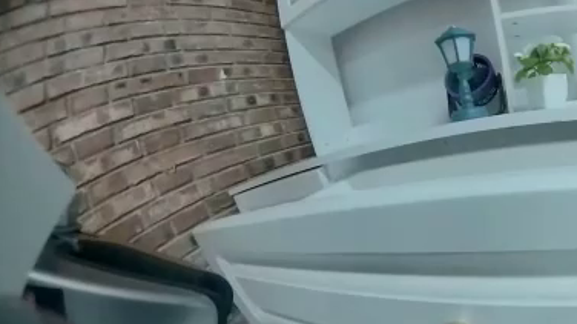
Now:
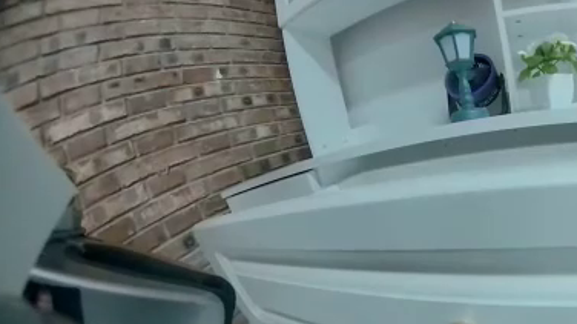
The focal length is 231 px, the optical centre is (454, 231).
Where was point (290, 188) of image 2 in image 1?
[295, 185]
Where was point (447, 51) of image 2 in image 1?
[448, 54]
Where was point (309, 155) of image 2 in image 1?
[312, 154]
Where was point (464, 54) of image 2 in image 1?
[464, 57]
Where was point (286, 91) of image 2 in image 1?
[288, 90]
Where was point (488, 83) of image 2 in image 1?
[487, 83]
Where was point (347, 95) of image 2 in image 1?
[349, 95]
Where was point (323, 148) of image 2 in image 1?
[325, 146]
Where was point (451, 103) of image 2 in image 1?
[451, 102]
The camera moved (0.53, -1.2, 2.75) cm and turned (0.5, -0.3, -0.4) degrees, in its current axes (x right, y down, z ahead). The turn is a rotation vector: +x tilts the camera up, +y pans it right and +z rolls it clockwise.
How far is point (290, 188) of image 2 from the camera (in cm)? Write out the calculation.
Match in image 1: (295, 185)
Lens distortion: too large to triangulate
Depth ≈ 36.7 cm
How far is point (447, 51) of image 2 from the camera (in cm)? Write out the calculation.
Match in image 1: (448, 54)
Lens distortion: too large to triangulate
Depth ≈ 35.1 cm
